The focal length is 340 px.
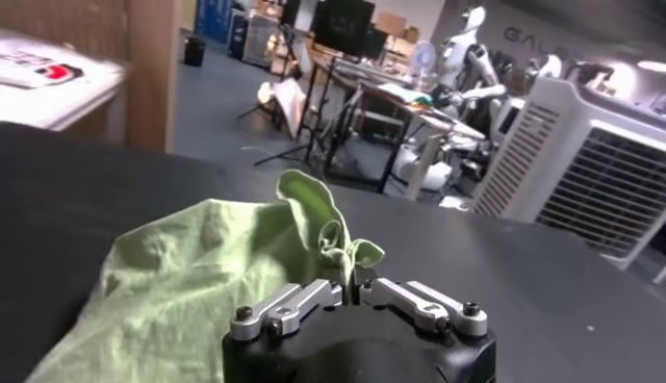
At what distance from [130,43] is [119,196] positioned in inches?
38.37

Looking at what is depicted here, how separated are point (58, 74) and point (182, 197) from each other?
49.0cm

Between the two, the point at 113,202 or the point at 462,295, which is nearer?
the point at 113,202

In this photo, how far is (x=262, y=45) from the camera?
582.1 centimetres

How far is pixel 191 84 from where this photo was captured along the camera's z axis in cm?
377.4

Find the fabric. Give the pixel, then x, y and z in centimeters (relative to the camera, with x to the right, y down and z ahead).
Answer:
(209,281), at (-10.1, 7.3, 27.9)

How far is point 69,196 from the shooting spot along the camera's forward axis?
16.08 inches

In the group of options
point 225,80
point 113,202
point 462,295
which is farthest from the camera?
point 225,80

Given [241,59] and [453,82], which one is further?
[241,59]

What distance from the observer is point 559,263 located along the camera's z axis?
0.673 m

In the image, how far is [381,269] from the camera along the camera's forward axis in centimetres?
47.8

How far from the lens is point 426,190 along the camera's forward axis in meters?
3.045

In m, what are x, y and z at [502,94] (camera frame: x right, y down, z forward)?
(1.217, -0.707, 2.450)

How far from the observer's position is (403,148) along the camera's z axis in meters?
3.142

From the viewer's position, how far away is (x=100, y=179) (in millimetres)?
455

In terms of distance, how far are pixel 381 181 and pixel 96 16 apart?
78.45 inches

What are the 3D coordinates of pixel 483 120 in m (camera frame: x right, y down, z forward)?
(1.138, -0.547, 2.582)

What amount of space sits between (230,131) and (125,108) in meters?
1.910
